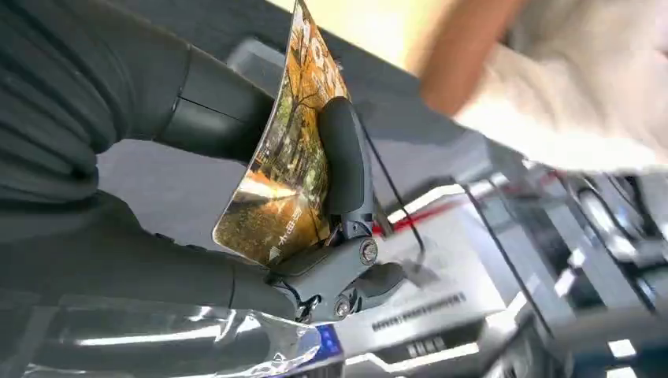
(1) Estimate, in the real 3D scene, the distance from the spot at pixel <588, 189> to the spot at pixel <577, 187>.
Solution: I'd say 43 mm.
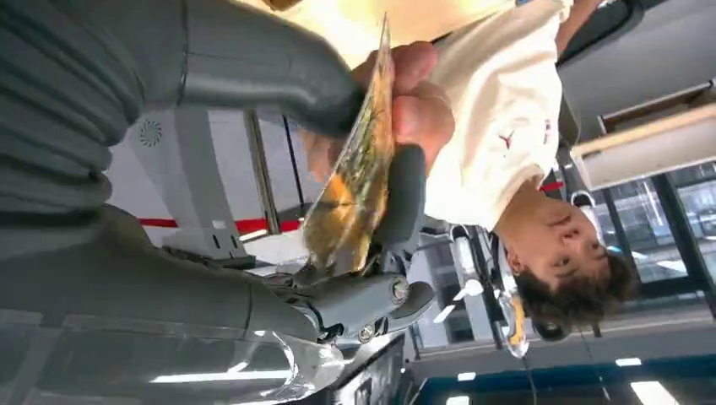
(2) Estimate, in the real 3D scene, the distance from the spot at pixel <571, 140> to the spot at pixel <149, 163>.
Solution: I'd say 2269 mm.
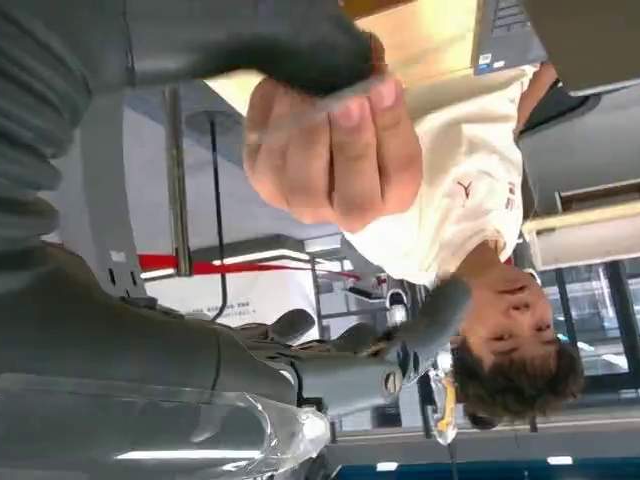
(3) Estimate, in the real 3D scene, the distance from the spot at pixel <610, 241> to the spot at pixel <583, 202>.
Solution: I'd say 359 mm.
